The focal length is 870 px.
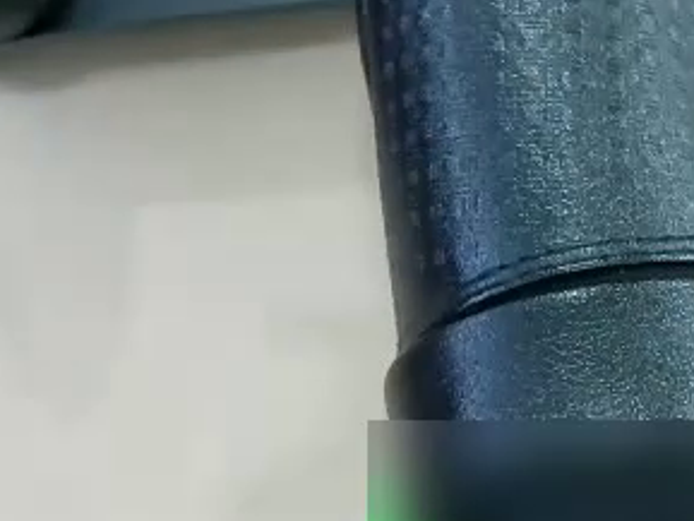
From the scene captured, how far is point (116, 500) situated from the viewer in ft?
1.238

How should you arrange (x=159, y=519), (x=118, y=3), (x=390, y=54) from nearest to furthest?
(x=390, y=54)
(x=118, y=3)
(x=159, y=519)

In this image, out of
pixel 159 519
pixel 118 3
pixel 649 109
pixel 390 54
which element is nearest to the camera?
pixel 649 109

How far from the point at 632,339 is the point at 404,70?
0.173 feet

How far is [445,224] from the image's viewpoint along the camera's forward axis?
117 mm

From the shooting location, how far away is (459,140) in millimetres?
117

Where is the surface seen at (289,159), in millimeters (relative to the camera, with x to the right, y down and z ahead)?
(-26, -46, 395)

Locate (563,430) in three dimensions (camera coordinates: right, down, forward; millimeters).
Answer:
(23, 19, 92)

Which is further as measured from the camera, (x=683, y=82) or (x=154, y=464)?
(x=154, y=464)

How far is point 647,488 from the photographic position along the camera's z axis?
3.44 inches

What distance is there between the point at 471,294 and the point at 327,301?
27.5 centimetres

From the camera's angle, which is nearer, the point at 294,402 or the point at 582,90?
the point at 582,90

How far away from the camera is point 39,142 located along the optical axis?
0.404 meters

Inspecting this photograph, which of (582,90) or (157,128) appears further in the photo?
(157,128)

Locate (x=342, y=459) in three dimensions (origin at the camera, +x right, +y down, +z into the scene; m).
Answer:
(-0.003, 0.087, 0.373)

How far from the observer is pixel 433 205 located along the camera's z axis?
0.119m

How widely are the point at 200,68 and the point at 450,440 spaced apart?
1.107 feet

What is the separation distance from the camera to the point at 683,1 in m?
0.114

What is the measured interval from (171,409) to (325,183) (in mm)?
122

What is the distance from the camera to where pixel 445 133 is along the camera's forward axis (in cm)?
11.9

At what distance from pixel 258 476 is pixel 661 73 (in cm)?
30.2

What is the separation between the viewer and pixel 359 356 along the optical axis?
380 millimetres
